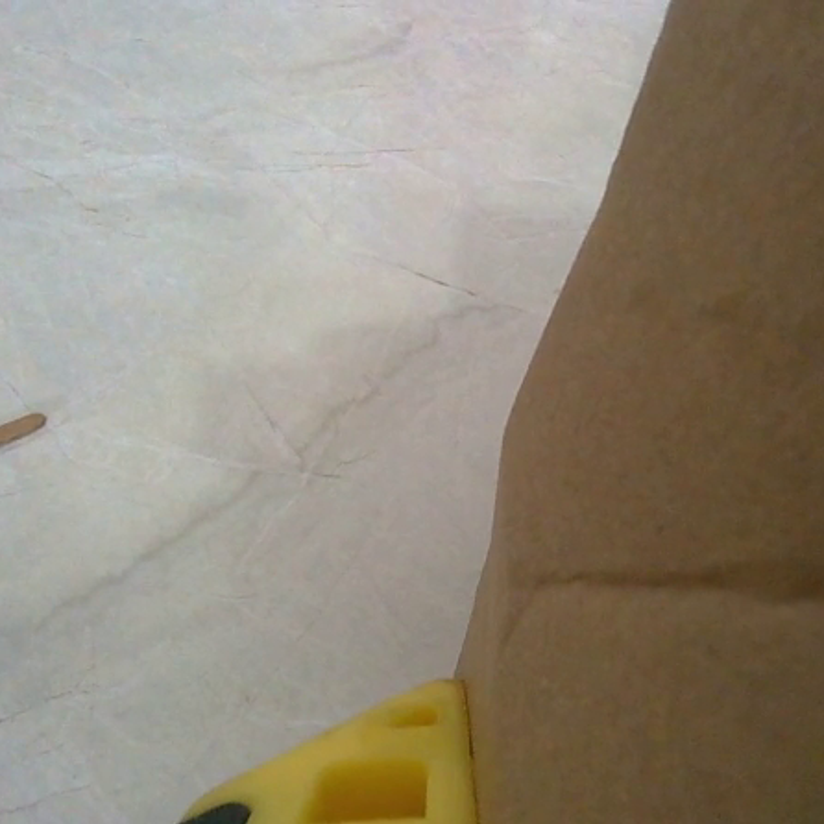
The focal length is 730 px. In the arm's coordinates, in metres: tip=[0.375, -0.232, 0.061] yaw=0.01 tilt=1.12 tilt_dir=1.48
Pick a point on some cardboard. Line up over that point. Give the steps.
Cardboard: pixel (795, 464)
Where the gripper would land: (494, 720)
Gap right in the picture ≈ 0.009 m
Gap up in the picture ≈ 0.001 m
Picture right, in the arm's axes = (cos(yaw), sin(yaw)) = (cos(0.01), sin(0.01)) = (1.000, 0.010)
Picture up, in the arm's axes = (-sin(yaw), cos(yaw)) = (-0.010, 1.000)
Move = gap right · picture right + gap up · picture up = 0.009 · (1.000, 0.010) + 0.001 · (-0.010, 1.000) = (0.009, 0.001) m
Goal = tip + move = (0.375, -0.232) + (0.009, 0.001) = (0.384, -0.231) m
Distance to move = √(0.009² + 0.001²) = 0.009 m
Lined up already (within 0.02 m)? 0.009 < 0.02, so yes
